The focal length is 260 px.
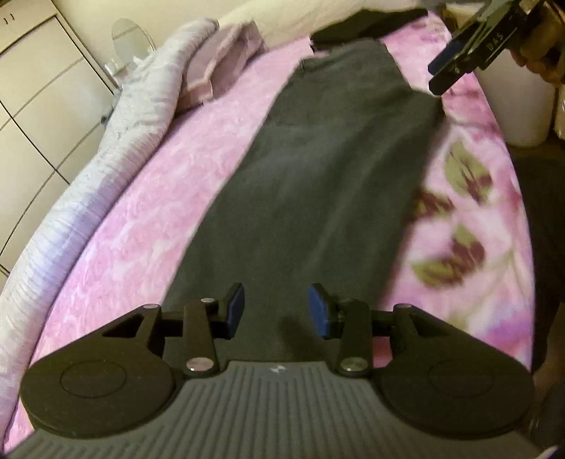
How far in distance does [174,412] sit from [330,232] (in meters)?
0.173

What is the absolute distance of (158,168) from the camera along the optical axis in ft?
1.999

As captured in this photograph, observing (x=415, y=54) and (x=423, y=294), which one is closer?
(x=423, y=294)

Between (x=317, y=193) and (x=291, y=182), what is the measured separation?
0.120ft

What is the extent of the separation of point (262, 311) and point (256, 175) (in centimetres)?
16.2

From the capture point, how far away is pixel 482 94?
23.6cm

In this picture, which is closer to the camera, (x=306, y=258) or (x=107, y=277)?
(x=306, y=258)

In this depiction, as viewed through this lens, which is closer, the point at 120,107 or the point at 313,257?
the point at 313,257

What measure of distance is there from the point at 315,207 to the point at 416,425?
0.649 feet

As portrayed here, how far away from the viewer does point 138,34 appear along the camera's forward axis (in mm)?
1296

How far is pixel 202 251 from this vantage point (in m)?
0.266

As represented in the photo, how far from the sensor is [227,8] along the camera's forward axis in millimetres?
1032

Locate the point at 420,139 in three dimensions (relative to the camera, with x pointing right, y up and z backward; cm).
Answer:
(12.9, 8.2, -21.1)

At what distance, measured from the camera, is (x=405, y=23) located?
49.3 centimetres

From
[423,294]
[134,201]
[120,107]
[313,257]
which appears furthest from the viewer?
[120,107]

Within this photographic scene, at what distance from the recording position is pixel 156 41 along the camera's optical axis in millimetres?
1334

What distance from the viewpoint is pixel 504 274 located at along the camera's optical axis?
12.2 centimetres

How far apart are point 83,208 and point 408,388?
75.4 centimetres

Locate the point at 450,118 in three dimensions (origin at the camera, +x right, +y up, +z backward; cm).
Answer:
(19.0, 12.2, -23.3)

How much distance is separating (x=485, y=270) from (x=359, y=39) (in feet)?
2.036

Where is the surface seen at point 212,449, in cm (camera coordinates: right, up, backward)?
(-1.3, -4.1, -3.5)

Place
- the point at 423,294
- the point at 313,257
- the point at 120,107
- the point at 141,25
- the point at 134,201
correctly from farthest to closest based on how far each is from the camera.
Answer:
the point at 141,25, the point at 120,107, the point at 134,201, the point at 313,257, the point at 423,294

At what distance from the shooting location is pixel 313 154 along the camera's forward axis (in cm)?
26.5
